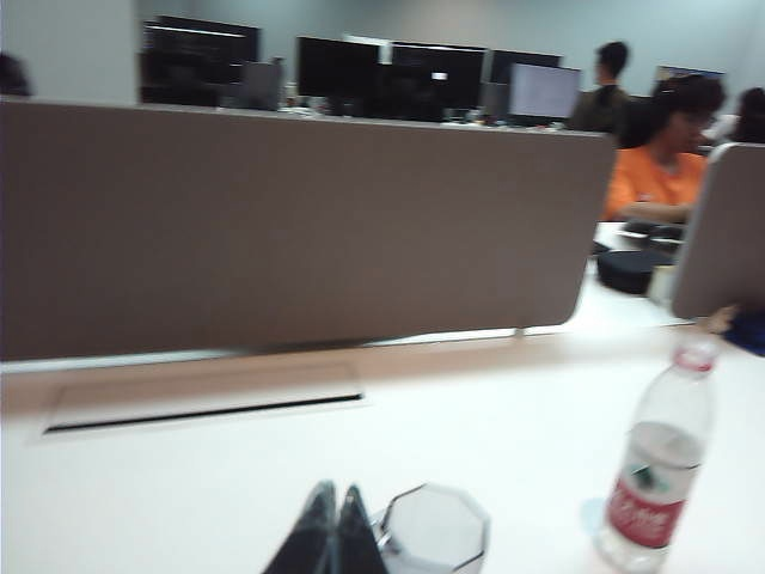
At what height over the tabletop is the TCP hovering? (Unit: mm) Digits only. 355
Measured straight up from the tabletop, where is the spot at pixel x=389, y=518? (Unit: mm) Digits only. 101
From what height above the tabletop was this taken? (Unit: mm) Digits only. 428
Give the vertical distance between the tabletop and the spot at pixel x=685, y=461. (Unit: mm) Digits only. 139
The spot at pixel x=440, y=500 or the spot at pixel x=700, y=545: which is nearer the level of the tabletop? spot at pixel x=700, y=545
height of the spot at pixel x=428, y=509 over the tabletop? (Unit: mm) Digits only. 91
